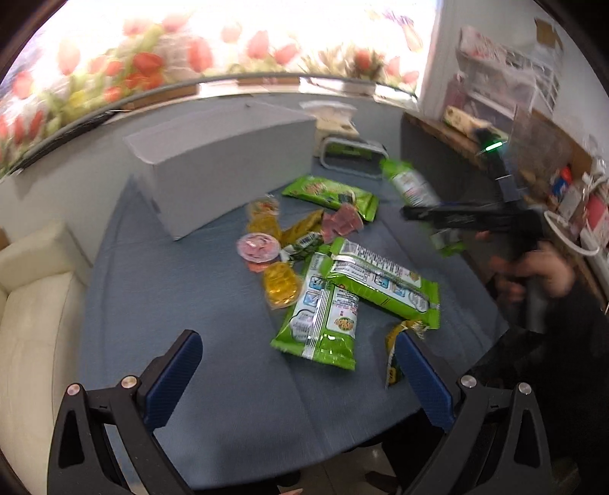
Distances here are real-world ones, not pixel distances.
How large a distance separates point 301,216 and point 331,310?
0.568 ft

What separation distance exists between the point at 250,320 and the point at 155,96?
650mm

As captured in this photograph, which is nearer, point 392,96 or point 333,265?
point 333,265

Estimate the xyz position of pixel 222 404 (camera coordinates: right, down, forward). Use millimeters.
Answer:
(-71, 130, 177)

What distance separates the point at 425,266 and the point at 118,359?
0.42 metres

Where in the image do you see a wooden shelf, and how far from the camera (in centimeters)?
(448,133), 52.8 centimeters

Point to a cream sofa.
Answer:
[34, 305]

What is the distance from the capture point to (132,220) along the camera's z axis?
1.060 feet

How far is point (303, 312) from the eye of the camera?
0.753 feet

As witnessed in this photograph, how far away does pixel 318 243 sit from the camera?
0.897ft

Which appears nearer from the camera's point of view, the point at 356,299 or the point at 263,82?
the point at 356,299

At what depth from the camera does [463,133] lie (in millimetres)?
566

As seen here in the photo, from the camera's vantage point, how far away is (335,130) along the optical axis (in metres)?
0.44

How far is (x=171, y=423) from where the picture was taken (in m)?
0.15

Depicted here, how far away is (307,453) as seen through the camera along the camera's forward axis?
0.509 feet

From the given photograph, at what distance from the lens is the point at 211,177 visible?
28.1 cm

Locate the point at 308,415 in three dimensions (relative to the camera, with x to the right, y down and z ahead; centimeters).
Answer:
(0.7, 13.9, 17.9)

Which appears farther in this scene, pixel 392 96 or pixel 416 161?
pixel 416 161

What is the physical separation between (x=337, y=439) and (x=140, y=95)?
0.72 m

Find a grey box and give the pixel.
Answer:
[225, 160]
